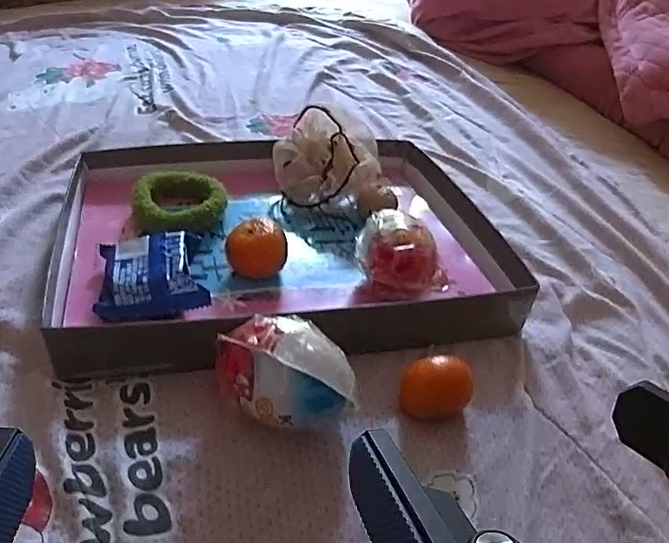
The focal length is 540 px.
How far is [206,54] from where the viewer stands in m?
0.712

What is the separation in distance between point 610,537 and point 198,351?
9.80 inches

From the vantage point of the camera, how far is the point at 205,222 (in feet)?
1.235

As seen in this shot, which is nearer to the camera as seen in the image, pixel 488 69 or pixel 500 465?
pixel 500 465

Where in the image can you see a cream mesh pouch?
[323, 157]

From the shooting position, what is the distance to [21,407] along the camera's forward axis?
237 mm

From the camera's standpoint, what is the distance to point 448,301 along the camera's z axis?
0.310m

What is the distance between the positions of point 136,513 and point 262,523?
56 millimetres

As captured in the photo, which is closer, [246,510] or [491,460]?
[246,510]

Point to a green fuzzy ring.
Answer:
(180, 202)

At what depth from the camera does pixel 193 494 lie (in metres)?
0.220

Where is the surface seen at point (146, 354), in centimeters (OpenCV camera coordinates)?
(-9.8, 4.4, 26.8)

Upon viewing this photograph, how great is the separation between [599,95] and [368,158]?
63.7 cm

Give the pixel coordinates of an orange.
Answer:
(257, 247)

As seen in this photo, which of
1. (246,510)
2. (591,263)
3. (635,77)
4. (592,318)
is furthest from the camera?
(635,77)

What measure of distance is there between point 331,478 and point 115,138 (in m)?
0.404

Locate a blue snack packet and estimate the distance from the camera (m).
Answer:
[147, 275], 0.296 m

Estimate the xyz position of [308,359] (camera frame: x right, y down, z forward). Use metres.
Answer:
(-0.011, 0.038, 0.234)

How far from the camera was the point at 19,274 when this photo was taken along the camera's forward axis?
315 mm

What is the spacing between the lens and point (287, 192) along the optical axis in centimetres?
42.3

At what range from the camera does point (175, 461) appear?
0.756ft
